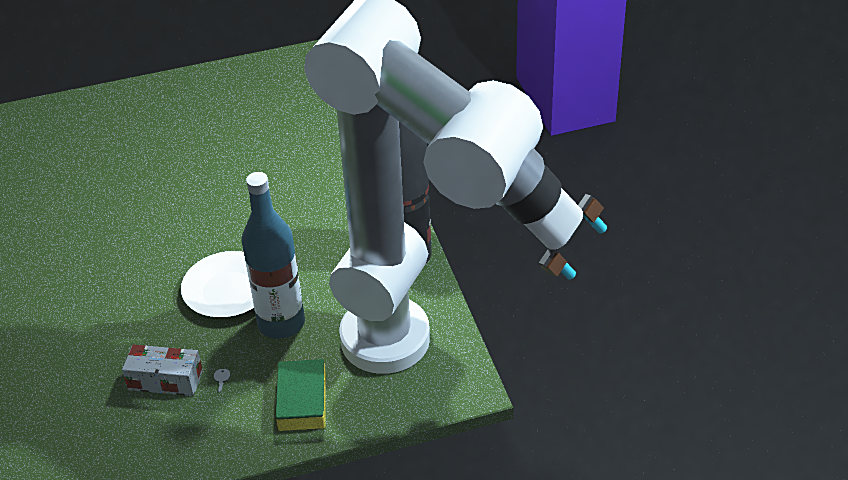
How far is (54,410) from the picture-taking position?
189.3 cm

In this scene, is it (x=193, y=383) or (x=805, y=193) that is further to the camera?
(x=805, y=193)

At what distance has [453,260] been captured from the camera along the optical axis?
9.966ft

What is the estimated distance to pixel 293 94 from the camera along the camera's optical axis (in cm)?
242.8

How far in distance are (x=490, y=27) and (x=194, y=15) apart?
900 mm

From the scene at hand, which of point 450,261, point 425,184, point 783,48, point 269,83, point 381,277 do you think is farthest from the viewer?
point 783,48

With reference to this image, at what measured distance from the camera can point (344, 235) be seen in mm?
2142

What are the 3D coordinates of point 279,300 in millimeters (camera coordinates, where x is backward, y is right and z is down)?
(-1921, -220, 92)

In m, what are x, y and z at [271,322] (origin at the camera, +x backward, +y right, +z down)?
(-1.955, -0.236, 0.128)

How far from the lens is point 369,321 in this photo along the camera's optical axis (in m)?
1.885

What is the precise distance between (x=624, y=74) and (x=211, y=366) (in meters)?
1.943

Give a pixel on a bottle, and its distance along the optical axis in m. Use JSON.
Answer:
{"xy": [271, 265], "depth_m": 1.867}

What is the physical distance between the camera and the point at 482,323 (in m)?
2.889

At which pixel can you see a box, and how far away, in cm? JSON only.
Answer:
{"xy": [162, 370], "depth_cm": 187.8}

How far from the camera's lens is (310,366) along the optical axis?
189.3cm

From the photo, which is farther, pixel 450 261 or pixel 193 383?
pixel 450 261

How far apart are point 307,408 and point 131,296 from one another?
0.409 meters

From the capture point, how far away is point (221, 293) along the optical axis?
2.050 metres

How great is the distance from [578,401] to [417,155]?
38.95 inches
